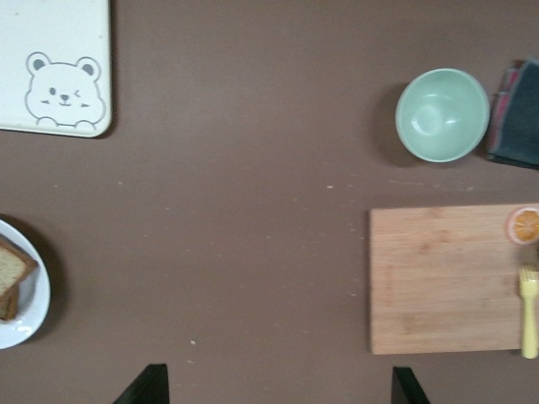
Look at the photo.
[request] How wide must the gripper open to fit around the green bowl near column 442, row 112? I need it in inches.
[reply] About 4.7 in.
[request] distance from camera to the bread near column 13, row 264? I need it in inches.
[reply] Looks like 21.8 in.
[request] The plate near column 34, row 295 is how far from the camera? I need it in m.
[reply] Estimated at 0.594 m.
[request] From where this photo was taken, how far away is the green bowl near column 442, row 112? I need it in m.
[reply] Roughly 0.533 m from the viewpoint.
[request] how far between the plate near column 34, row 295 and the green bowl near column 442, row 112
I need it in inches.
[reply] 26.7 in or so.
